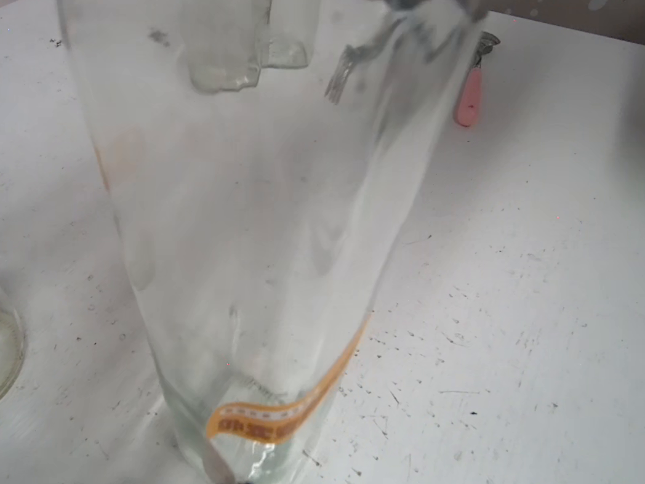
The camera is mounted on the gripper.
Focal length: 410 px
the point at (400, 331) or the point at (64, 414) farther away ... the point at (400, 331)
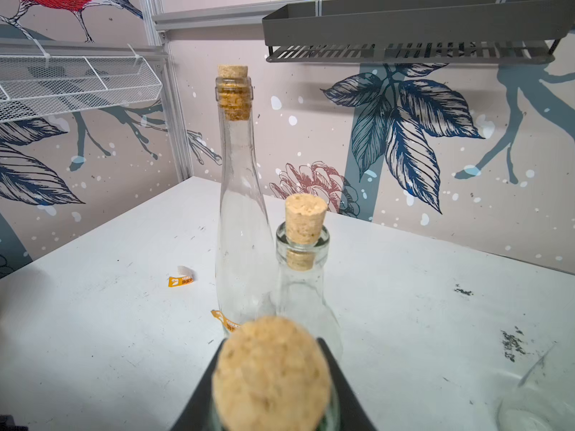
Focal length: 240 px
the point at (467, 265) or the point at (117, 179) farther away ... the point at (117, 179)
